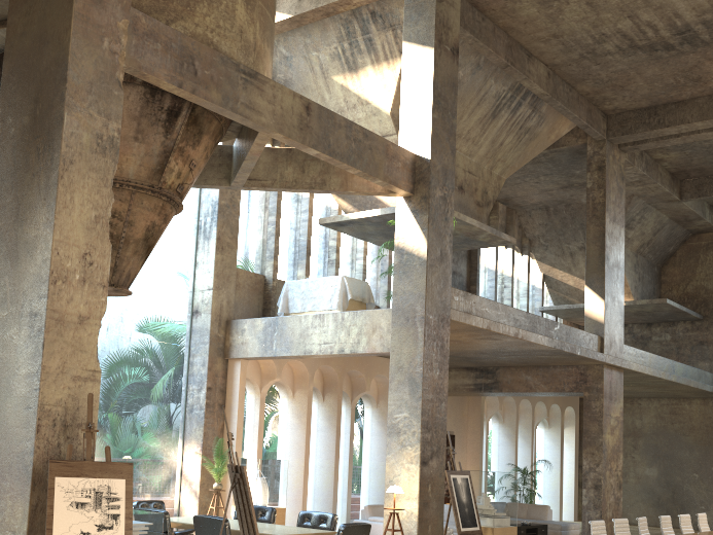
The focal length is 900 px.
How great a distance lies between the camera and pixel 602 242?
19.9 m

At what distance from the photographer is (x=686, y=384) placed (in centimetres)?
2313

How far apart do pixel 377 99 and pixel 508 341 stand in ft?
16.3

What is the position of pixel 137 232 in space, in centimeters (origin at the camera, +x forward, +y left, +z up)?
(1151, 280, 45)

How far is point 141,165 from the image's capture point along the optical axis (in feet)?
36.9

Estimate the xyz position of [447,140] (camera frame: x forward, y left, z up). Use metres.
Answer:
(14.45, -1.41, 1.98)

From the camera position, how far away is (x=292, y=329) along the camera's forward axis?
15572 mm

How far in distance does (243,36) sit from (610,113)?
1132 cm

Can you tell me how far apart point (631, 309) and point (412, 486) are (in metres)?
14.8

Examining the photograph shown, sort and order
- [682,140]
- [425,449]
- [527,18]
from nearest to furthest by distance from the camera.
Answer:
[425,449], [527,18], [682,140]

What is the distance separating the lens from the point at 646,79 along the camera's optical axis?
60.8ft

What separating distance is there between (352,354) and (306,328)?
1.09 meters

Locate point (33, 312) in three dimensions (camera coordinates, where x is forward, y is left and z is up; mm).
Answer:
(7741, 2804, -387)

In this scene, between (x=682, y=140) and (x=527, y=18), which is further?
(x=682, y=140)

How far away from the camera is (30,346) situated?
768 centimetres

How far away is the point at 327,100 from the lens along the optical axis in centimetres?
1723

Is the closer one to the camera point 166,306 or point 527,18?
point 527,18

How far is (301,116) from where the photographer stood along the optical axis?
12.0m

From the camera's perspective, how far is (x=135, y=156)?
1118cm

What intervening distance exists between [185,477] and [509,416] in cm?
1154

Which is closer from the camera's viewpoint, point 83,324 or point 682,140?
point 83,324

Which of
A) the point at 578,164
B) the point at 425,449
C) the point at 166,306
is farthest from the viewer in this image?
the point at 166,306

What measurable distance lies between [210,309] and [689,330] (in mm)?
16888
